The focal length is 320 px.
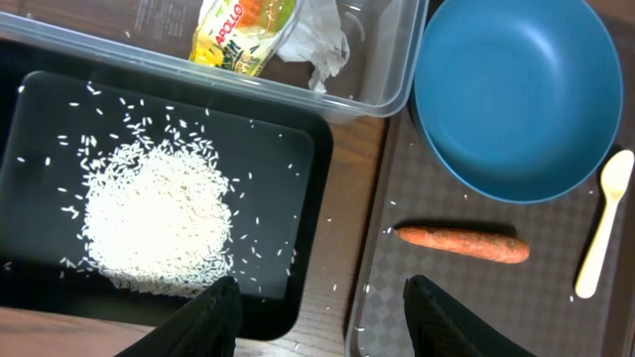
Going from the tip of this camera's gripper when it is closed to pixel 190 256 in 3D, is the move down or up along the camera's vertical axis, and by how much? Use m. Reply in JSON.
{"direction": "down", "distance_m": 0.034}

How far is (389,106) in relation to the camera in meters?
0.21

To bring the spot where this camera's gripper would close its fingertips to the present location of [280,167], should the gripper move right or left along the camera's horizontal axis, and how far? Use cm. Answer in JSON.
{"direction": "left", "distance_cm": 3.5}

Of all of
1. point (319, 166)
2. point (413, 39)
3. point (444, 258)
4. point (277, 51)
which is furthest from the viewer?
point (444, 258)

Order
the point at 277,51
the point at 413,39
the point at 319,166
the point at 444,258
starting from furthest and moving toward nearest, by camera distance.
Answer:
the point at 444,258, the point at 319,166, the point at 277,51, the point at 413,39

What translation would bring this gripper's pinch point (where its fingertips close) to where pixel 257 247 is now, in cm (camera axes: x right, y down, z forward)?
(-5.5, 2.8, 19.4)

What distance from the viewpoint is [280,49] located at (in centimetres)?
27.6

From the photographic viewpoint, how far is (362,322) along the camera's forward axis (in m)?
0.30

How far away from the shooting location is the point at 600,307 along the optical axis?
34.1cm

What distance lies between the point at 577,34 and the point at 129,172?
0.42 m

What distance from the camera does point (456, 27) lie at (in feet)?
0.99

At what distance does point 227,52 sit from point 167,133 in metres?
0.09

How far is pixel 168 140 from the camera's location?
0.28 m

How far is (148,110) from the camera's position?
0.903 ft

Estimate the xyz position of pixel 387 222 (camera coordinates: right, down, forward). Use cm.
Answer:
(6.4, 4.2, 30.8)

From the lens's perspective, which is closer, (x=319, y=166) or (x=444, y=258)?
(x=319, y=166)

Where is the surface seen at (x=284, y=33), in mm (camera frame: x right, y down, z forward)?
(-27, -109, 241)

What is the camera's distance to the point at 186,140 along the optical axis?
0.28 m

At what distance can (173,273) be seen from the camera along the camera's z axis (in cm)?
27.7

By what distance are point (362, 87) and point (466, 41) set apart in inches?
4.58

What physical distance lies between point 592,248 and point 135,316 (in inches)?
17.34

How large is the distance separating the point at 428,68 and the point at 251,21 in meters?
0.17

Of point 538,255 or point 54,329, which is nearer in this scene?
point 54,329

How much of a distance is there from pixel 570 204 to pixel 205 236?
0.37 metres

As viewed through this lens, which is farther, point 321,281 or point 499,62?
point 499,62

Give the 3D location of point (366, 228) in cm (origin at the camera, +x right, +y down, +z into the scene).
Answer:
(4.4, 4.7, 30.7)

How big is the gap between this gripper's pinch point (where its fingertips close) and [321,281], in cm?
21.5
